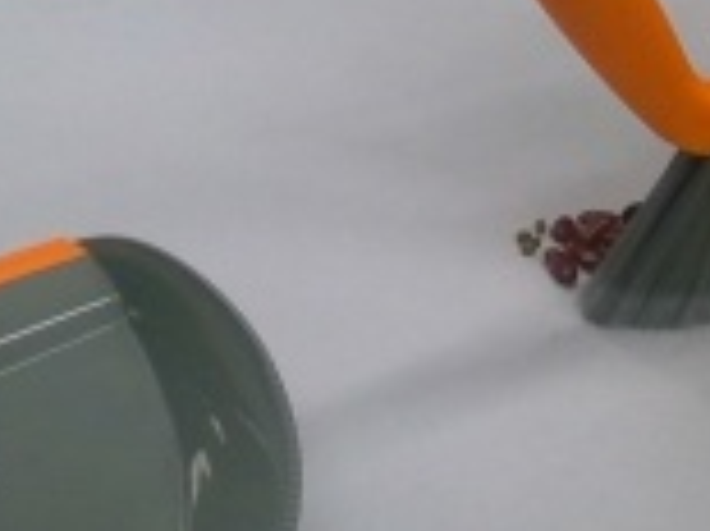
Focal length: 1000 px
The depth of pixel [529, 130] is 39.7 cm.
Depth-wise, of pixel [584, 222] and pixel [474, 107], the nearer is pixel [584, 222].
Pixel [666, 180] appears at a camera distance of 30.1 cm.
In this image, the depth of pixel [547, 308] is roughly 30.8 cm.
